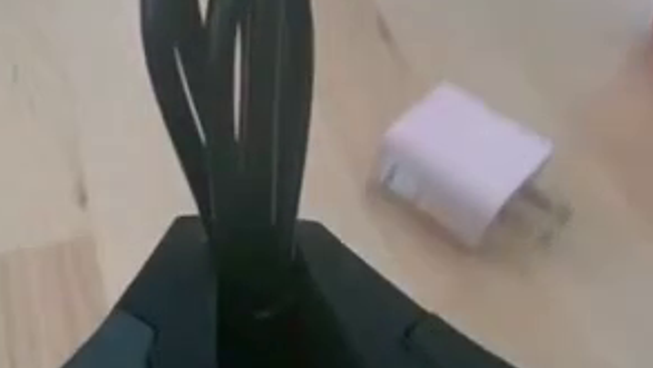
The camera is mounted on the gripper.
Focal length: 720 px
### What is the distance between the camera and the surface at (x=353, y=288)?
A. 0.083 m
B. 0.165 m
A. 0.083 m

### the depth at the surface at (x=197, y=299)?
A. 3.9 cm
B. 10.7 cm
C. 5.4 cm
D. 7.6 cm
D. 7.6 cm

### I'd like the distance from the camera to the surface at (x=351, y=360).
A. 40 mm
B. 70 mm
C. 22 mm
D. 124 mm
B. 70 mm

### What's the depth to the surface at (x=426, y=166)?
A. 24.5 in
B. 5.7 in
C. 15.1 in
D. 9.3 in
D. 9.3 in

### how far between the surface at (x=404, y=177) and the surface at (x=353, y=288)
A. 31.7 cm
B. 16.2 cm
B. 16.2 cm

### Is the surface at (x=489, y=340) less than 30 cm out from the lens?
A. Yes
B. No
A. Yes

